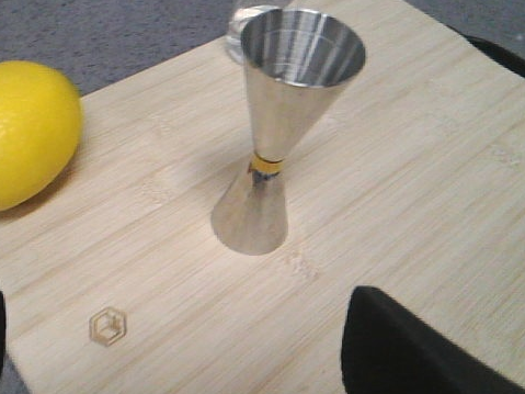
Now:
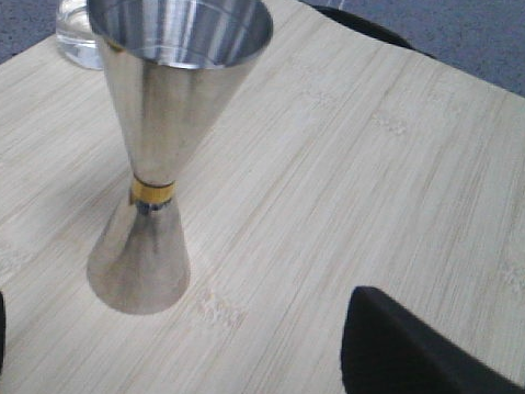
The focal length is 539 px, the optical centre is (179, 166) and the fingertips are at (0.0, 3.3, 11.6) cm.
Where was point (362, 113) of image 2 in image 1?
[480, 141]
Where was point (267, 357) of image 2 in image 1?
[330, 307]
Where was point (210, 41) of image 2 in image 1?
[323, 64]
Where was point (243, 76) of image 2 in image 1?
[336, 95]
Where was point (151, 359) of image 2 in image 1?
[243, 284]
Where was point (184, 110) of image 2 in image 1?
[292, 113]
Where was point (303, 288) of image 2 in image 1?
[375, 267]
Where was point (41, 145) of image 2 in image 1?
[198, 119]
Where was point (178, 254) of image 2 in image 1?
[277, 216]
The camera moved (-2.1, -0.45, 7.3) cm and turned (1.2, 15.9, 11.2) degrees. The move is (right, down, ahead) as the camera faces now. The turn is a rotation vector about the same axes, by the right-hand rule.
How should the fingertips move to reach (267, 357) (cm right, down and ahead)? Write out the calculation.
In image 1: (330, 307)
Lens distortion: small
Without the rotation = (330, 307) rotated by (-1.2, -15.9, -11.2) degrees = (202, 296)
Parallax in x = 202 − 267 = -65 px
Pixels from centre = 202 − 179 = 23 px
Depth = (focal length × move right − pixels from centre × move ahead) / parallax = (539 × (-2.1) − 23 × 7.3) / (-65) = (-1131.9 − 167.9) / (-65) = -1299.8 / (-65) = 20.0 cm
Right of the camera = (x − centre x) × depth / focal length = (267 − 179) × 20.0 / 539 = 3.3 cm
Down from the camera = (y − centre y) × depth / focal length = (357 − 166) × 20.0 / 539 = 7.1 cm
Offset = (right, down, depth) − fingertips = (3.3, 7.1, 20.0) − (0.0, 3.3, 11.6) = (3.3, 3.8, 8.4) cm
Between the fingers? no
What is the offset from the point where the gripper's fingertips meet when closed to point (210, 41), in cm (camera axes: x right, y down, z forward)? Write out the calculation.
In image 1: (323, 64)
Lens distortion: small
Without the rotation = (323, 64) rotated by (-1.2, -15.9, -11.2) degrees = (150, 68)
Parallax in x = 150 − 210 = -60 px
Pixels from centre = 150 − 179 = -29 px
Depth = (focal length × move right − pixels from centre × move ahead) / parallax = (539 × (-2.1) − (-29) × 7.3) / (-60) = (-1131.9 − (-211.7)) / (-60) = -920.2 / (-60) = 15.3 cm
Right of the camera = (x − centre x) × depth / focal length = (210 − 179) × 15.3 / 539 = 0.9 cm
Down from the camera = (y − centre y) × depth / focal length = (41 − 166) × 15.3 / 539 = -3.5 cm
Offset = (right, down, depth) − fingertips = (0.9, -3.5, 15.3) − (0.0, 3.3, 11.6) = (0.9, -6.8, 3.7) cm
Between the fingers? no
